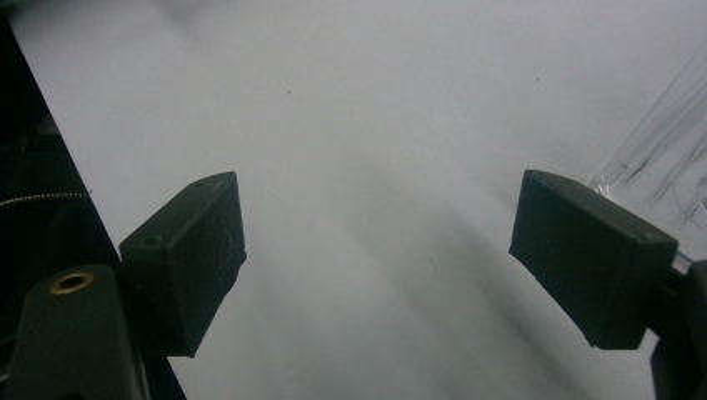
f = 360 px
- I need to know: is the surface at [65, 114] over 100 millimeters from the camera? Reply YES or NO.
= YES
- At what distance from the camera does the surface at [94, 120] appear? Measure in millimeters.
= 214
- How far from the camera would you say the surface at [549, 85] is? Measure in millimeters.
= 144
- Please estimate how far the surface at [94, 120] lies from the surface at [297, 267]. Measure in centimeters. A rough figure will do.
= 17
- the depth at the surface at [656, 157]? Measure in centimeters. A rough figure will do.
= 12
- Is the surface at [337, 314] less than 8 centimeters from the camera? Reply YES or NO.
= NO
